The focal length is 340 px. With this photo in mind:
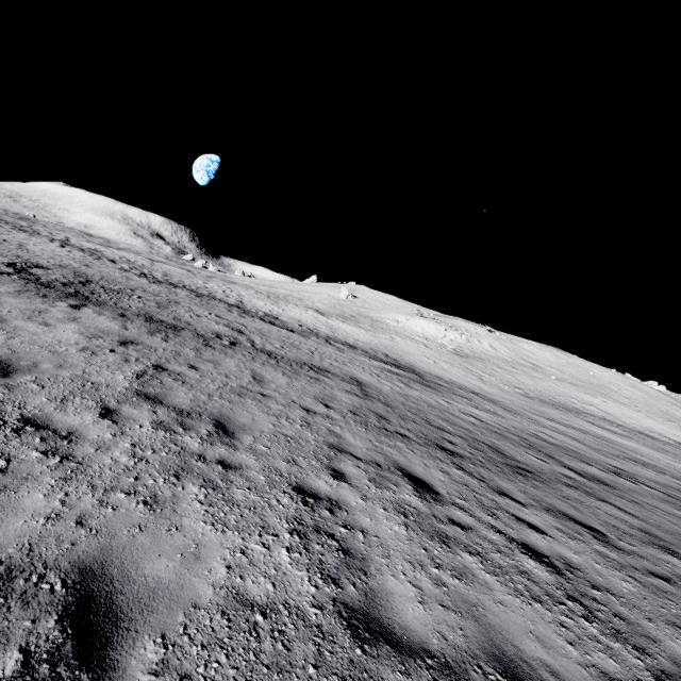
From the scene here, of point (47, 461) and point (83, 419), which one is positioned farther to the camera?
point (83, 419)

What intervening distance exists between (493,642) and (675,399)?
280 ft

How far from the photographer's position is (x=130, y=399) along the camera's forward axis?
6.66m

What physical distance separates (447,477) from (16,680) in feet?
24.2

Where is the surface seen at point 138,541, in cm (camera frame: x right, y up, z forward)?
(-211, -210, 356)

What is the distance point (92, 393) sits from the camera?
6.42 metres

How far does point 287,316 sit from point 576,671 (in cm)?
3454

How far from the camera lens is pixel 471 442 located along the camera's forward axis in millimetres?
11688

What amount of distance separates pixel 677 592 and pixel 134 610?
864cm

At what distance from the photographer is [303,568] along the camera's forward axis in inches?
153

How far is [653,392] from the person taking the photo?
59.7m

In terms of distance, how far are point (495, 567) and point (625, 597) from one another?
2.31 metres

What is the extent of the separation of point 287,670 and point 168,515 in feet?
7.00

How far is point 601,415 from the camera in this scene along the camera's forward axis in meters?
33.7

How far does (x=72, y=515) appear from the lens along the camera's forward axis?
11.8 ft

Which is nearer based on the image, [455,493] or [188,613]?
[188,613]

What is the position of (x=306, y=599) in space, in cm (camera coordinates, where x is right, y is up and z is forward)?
(-34, -266, 350)

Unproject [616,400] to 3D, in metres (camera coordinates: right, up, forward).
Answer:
(34.92, -7.60, 43.06)

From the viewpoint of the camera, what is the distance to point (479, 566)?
4.96 m

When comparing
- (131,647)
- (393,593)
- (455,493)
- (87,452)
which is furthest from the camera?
(455,493)

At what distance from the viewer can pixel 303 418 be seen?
8.70 m

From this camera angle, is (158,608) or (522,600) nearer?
(158,608)

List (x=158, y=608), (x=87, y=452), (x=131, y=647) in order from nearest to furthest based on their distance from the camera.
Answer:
1. (x=131, y=647)
2. (x=158, y=608)
3. (x=87, y=452)
